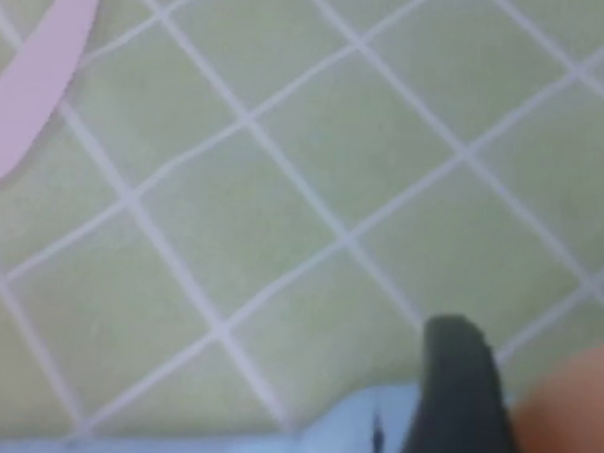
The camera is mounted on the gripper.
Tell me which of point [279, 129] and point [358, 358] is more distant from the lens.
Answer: point [279, 129]
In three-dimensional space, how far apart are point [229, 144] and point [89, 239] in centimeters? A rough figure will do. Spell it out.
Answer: five centimetres
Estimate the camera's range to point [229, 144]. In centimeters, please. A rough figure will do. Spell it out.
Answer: twenty-nine centimetres
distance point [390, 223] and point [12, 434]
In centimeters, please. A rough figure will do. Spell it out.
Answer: twelve centimetres
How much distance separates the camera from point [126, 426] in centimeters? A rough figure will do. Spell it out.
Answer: twenty-six centimetres
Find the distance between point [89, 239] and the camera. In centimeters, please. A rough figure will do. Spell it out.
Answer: twenty-nine centimetres
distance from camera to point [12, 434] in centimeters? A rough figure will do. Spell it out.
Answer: twenty-six centimetres
